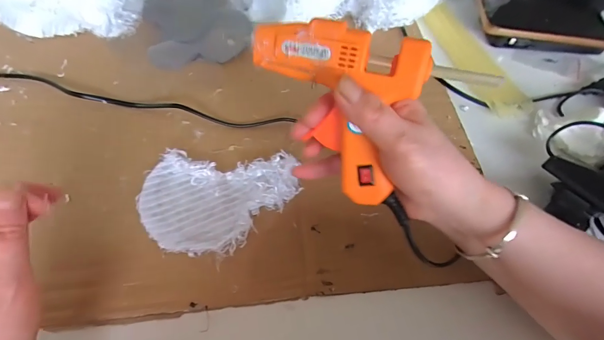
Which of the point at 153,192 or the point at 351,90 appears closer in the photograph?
the point at 351,90

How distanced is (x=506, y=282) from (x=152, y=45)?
425 mm

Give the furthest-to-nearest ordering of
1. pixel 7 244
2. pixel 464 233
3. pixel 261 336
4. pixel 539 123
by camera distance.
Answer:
pixel 261 336 → pixel 539 123 → pixel 464 233 → pixel 7 244

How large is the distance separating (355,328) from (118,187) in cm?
33.3

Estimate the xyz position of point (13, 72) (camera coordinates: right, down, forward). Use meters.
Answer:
(-0.316, -0.107, 0.361)

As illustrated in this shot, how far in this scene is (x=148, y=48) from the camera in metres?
0.387

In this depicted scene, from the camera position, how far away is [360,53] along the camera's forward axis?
0.201 metres

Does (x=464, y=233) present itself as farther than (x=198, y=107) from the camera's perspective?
No

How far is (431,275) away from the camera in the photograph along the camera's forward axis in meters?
0.261

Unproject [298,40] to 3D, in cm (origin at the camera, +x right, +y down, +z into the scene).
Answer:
(-0.2, -8.1, 20.5)

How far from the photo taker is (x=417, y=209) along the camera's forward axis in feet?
0.749

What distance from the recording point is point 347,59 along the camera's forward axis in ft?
0.668

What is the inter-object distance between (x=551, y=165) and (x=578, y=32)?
0.312 m

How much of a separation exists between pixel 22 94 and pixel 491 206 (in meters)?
0.450

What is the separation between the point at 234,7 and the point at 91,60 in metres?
0.182

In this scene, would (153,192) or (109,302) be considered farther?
(153,192)

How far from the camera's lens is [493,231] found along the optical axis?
0.215 meters

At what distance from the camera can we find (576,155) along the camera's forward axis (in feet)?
1.146

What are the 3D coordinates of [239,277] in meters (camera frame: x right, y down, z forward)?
(-0.050, 0.086, 0.265)

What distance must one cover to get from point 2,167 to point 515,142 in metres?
0.524

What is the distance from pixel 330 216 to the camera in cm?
29.9

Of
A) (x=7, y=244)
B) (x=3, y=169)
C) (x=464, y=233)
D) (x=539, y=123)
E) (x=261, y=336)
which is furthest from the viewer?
(x=261, y=336)

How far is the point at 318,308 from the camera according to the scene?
1.517 ft
